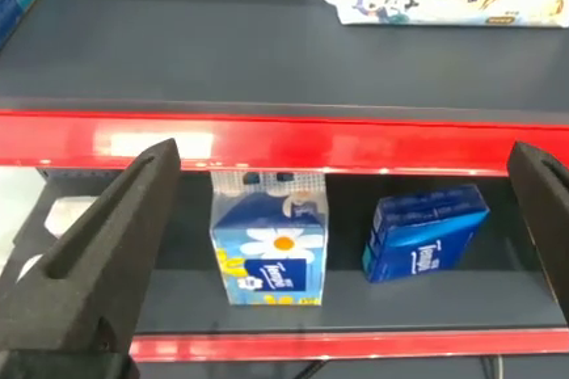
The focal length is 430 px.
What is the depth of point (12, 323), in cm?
6.8
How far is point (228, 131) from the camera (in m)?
0.30
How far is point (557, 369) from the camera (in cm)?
86.1
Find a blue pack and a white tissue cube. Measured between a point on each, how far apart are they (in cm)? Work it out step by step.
Blue pack: pixel (421, 234), depth ≈ 58.8 cm
White tissue cube: pixel (269, 255), depth ≈ 54.0 cm
Gap in the image plane ≈ 20.3 cm
Depth gap = 58.8 − 54.0 = 4.8 cm
Straight-line distance = √(gap in the image plane² + depth gap²) = √(20.3² + 4.8²) = 20.9 cm
